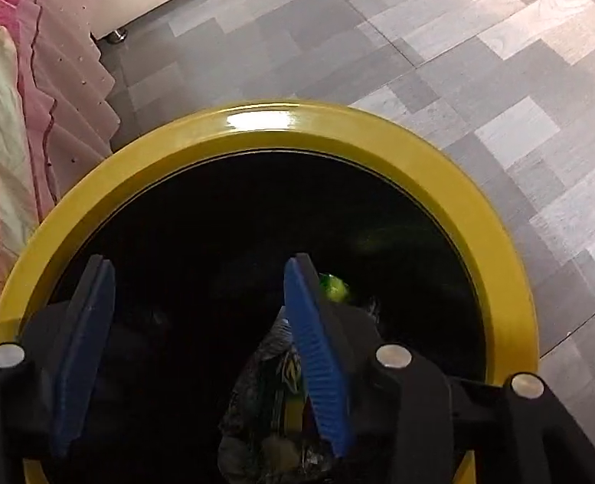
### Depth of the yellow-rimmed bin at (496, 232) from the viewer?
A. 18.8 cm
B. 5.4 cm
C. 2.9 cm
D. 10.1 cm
A

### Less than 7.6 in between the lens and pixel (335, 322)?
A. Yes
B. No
A

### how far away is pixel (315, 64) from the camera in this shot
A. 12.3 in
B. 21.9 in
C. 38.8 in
C

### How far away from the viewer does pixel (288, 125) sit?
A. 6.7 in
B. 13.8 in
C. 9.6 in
C

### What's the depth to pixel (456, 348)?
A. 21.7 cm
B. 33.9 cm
A

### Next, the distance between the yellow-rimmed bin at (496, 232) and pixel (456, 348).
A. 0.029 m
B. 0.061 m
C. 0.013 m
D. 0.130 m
B

